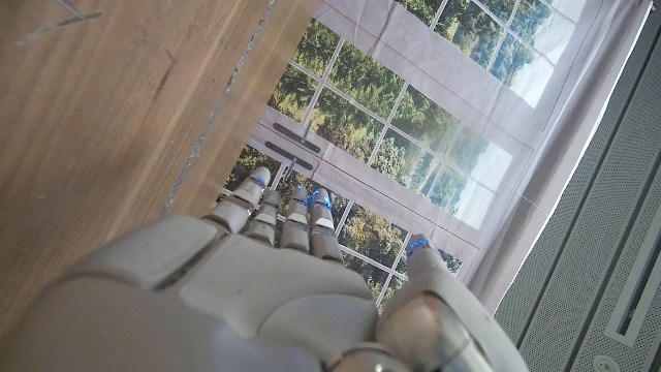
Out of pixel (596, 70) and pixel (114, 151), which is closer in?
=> Pixel (114, 151).
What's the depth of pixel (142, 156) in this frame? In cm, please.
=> 19.6 centimetres.
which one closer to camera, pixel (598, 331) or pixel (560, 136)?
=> Pixel (560, 136).
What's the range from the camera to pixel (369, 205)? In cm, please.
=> 62.1 centimetres.
